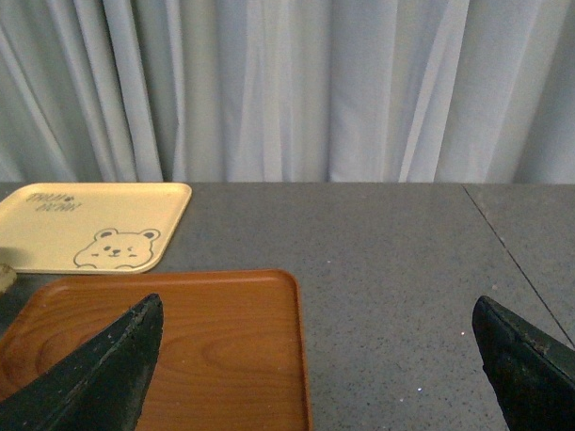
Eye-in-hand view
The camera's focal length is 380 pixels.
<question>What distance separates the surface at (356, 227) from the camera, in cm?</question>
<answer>55.6 cm</answer>
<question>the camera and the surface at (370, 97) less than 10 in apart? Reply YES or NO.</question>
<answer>NO</answer>
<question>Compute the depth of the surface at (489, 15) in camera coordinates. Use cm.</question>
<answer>50.4 cm</answer>
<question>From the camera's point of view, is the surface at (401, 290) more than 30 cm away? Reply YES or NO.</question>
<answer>YES</answer>
